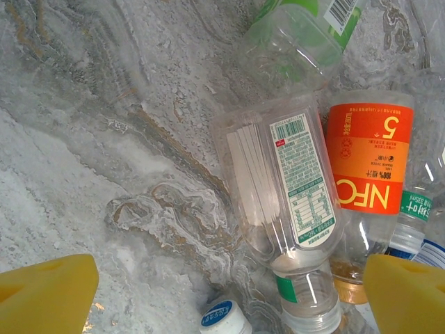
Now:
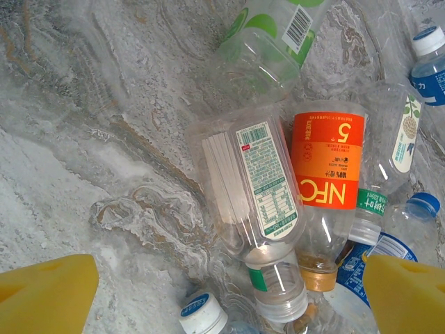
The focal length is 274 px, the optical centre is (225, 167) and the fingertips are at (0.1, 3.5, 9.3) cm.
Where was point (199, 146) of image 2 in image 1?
[225, 140]
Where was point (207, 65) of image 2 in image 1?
[235, 49]
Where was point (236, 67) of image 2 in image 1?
[268, 51]
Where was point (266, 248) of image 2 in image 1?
[298, 255]
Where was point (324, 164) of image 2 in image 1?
[365, 163]
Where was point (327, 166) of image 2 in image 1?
[368, 165]
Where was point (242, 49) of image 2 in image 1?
[277, 30]
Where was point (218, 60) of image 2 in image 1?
[248, 44]
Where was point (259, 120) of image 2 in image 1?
[296, 112]
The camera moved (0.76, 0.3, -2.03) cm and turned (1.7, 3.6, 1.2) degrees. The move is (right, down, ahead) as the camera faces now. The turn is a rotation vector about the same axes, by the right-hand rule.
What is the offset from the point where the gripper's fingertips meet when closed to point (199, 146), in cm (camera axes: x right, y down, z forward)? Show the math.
In image 1: (225, 140)
Lens distortion: small
Corrected for the turn = (225, 140) rotated by (-1.7, -3.6, -1.2) degrees = (207, 148)
Parallax in x = 207 - 199 = 8 px, too small to triangulate
Estimated depth ≈ 18.4 cm
Right of the camera = (x - centre x) · depth / focal length = (199 - 225) · 18.4 / 274 = -1.7 cm
Down from the camera = (y - centre y) · depth / focal length = (146 - 167) · 18.4 / 274 = -1.4 cm
Offset = (right, down, depth) - fingertips = (-1.7, -1.4, 18.4) - (0.1, 3.5, 9.3) = (-1.8, -4.9, 9.1) cm
If I closed now, would that point be between the fingertips? no
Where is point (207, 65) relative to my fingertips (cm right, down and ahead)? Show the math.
In image 1: (235, 49)
Lens distortion: small
Corrected for the turn = (235, 49) rotated by (-1.7, -3.6, -1.2) degrees = (215, 59)
Parallax in x = 215 - 207 = 8 px, too small to triangulate
Estimated depth ≈ 22.4 cm
Right of the camera = (x - centre x) · depth / focal length = (207 - 225) · 22.4 / 274 = -1.5 cm
Down from the camera = (y - centre y) · depth / focal length = (65 - 167) · 22.4 / 274 = -8.3 cm
Offset = (right, down, depth) - fingertips = (-1.5, -8.3, 22.4) - (0.1, 3.5, 9.3) = (-1.6, -11.8, 13.1) cm
If I closed now, would that point be between the fingertips? no
